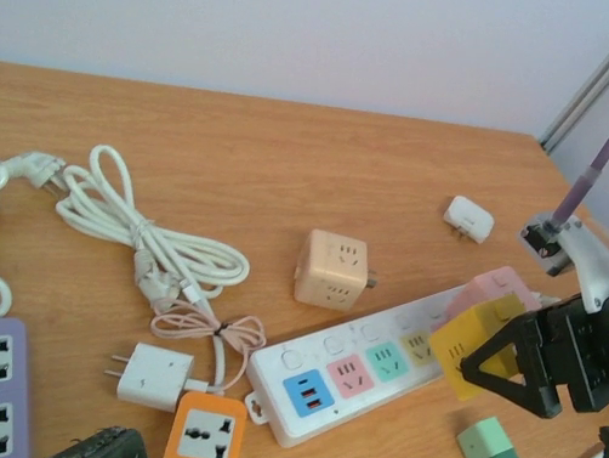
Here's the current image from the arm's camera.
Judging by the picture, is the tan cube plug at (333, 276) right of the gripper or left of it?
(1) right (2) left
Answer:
2
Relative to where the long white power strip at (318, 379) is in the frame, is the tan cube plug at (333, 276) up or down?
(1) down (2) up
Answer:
2
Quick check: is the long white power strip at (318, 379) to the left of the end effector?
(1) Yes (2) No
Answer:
1
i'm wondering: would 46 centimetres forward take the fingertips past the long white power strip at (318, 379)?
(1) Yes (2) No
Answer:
1
